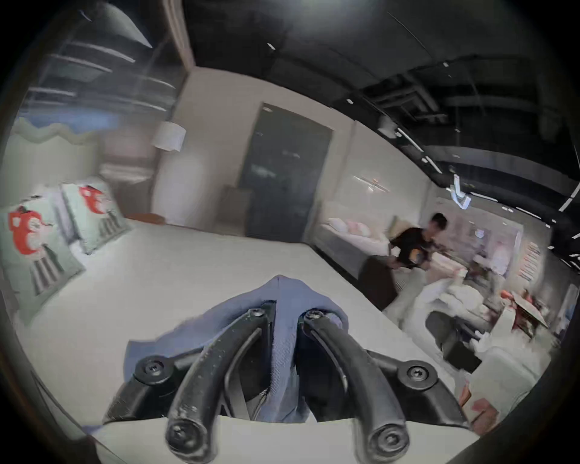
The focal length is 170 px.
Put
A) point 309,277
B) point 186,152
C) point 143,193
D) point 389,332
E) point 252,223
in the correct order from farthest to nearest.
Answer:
point 252,223 > point 186,152 > point 143,193 > point 309,277 > point 389,332

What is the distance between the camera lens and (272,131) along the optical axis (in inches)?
99.13

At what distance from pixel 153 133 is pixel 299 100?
241.1 cm

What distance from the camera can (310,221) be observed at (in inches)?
129.26

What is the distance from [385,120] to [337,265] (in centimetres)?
337.0

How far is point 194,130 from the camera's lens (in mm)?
2088

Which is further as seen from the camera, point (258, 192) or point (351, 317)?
point (258, 192)

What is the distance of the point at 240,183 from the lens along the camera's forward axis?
2623 millimetres

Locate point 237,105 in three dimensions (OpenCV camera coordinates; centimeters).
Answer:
(-83.9, -202.5, 218.8)

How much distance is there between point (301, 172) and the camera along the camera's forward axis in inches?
114.90

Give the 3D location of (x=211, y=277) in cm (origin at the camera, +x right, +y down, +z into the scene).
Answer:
(-35.0, 20.3, 69.8)

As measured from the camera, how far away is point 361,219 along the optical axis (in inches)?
133.09

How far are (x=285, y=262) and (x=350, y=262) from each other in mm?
1400

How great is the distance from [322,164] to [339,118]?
103.2 centimetres

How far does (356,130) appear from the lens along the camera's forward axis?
2.98 m

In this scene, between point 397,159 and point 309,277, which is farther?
point 397,159

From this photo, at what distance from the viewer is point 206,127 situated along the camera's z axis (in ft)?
7.01

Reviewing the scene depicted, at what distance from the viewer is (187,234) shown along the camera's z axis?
105.6 cm

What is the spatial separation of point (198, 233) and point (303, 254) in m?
0.80

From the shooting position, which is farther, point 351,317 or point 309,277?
point 309,277

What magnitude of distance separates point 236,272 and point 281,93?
2985 millimetres

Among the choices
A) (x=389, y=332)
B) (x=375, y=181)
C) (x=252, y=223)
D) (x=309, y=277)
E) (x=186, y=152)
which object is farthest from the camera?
(x=375, y=181)

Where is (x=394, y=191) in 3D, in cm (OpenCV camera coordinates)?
(267.4, -102.4, 381.0)
